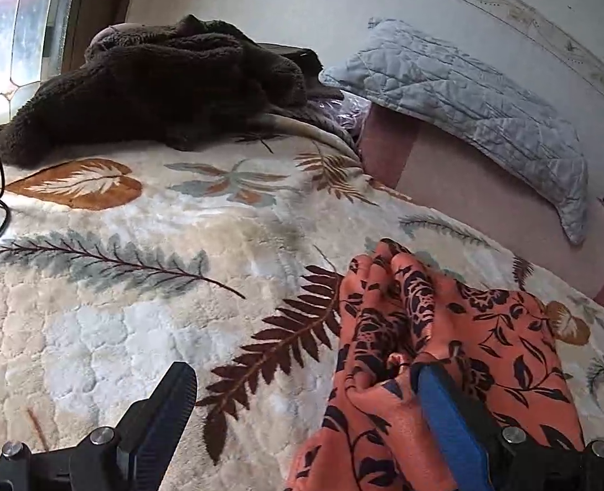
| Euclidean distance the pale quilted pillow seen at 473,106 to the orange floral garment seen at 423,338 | 49.0 cm. |
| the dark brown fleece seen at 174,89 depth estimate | 42.9 cm. |
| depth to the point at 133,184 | 33.6 cm. |
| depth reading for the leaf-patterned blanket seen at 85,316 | 19.3 cm. |
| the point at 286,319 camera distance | 25.4 cm. |
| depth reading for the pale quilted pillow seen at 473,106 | 52.6 cm. |
